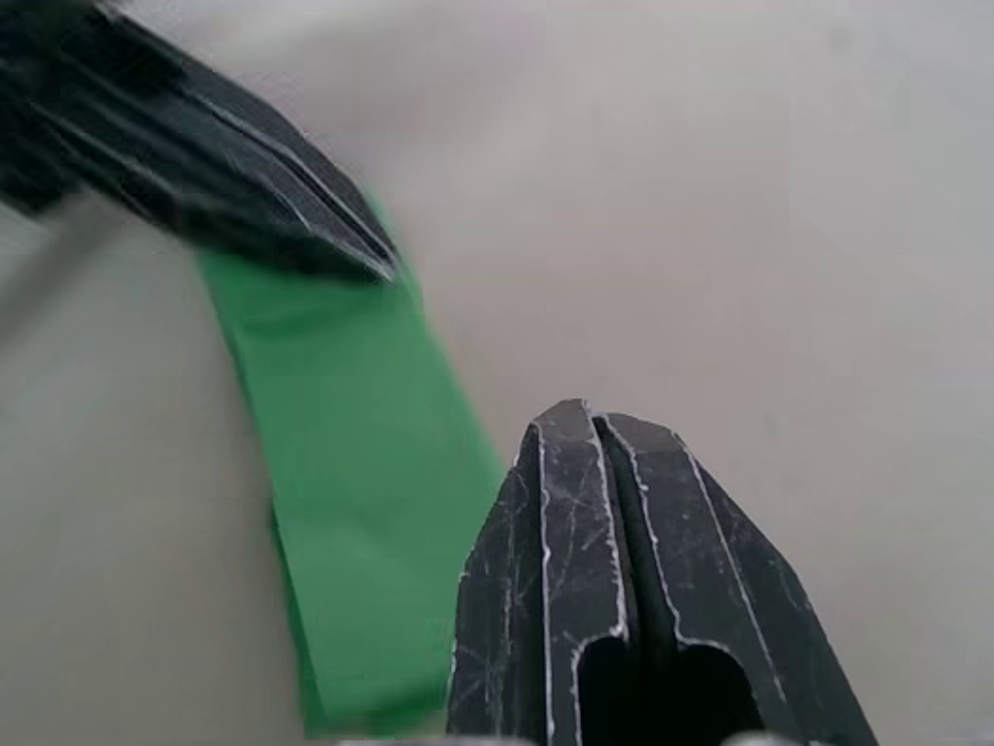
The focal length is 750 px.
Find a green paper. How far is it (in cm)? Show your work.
Location: (384, 469)
Edge pixels: (274, 499), (490, 451)
Size in the image = √((490 - 274)² + (499 - 451)²) = 221 px
True size ≈ 3.8 cm
Depth = focal length × true size / size in the image = 750 × 3.8 / 221 = 12.9 cm
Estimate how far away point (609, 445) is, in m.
0.081
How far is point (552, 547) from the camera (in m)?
0.065
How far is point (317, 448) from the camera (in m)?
0.130
